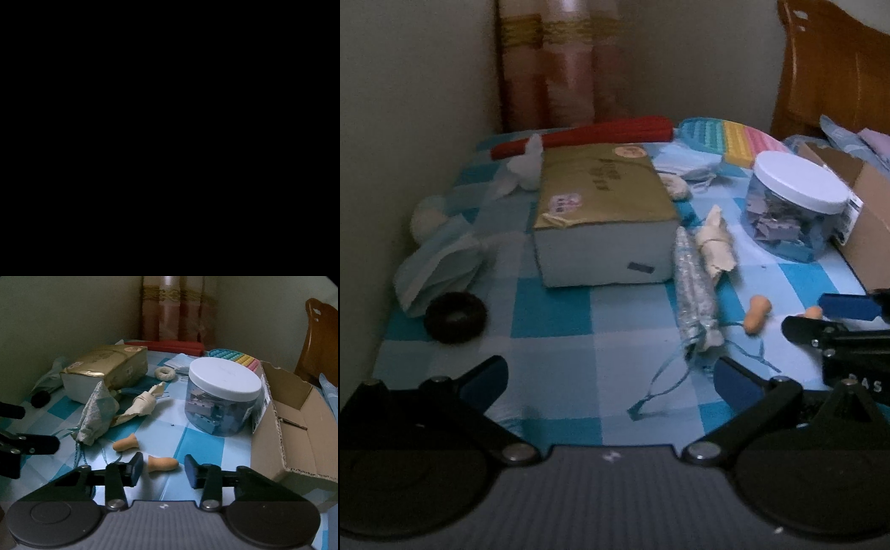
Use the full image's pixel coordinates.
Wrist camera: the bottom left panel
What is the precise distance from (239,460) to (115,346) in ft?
0.912

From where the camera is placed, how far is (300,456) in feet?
0.555

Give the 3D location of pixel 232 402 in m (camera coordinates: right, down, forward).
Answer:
(0.069, -0.012, 0.164)

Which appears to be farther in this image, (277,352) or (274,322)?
(277,352)

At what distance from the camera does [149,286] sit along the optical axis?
1.588ft

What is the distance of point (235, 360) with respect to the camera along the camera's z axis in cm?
39.8

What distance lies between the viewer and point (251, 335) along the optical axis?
888 mm

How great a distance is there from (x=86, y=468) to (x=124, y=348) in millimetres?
226

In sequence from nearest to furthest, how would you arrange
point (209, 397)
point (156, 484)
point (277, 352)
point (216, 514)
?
point (216, 514) < point (156, 484) < point (209, 397) < point (277, 352)

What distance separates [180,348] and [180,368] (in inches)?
5.59

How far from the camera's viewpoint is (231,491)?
0.453ft

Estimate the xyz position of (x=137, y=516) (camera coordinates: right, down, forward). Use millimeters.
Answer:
(-12, 39, 51)

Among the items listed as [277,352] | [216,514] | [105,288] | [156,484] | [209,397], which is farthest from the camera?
[277,352]

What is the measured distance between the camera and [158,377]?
292mm

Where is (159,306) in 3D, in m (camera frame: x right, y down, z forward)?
(-0.033, -0.383, 0.485)

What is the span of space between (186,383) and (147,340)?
1.458ft

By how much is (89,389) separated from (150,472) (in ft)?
0.462

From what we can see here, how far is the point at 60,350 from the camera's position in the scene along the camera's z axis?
301mm

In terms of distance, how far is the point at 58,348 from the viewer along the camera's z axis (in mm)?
294

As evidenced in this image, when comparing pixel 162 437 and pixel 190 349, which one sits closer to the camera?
pixel 162 437

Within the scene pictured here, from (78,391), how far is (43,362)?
0.569 ft

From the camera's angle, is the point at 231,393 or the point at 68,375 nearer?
the point at 231,393

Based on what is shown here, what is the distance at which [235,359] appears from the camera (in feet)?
1.342
